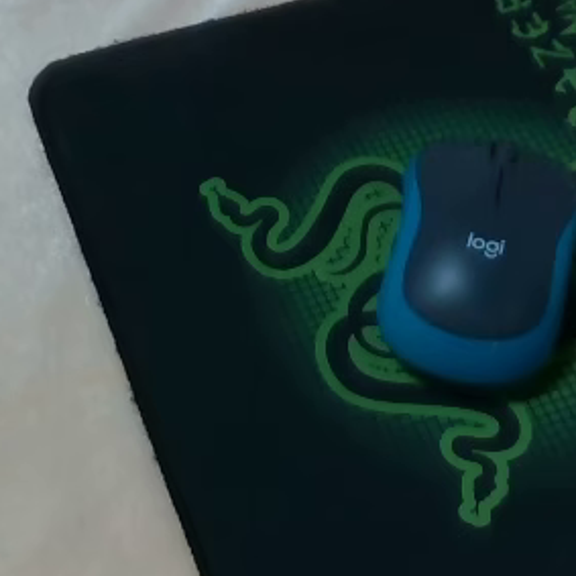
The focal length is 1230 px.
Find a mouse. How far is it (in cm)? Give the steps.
Location: (477, 275)
Edges: (393, 244), (569, 281)
Size in the image = √((569 − 393)² + (281 − 244)²) = 180 px
Real size ≈ 5.3 cm
Distance = focal length × real size / size in the image = 1230 × 5.3 / 180 = 36.2 cm
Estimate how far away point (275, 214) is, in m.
0.423
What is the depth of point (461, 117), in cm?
44.2
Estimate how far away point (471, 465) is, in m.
0.373
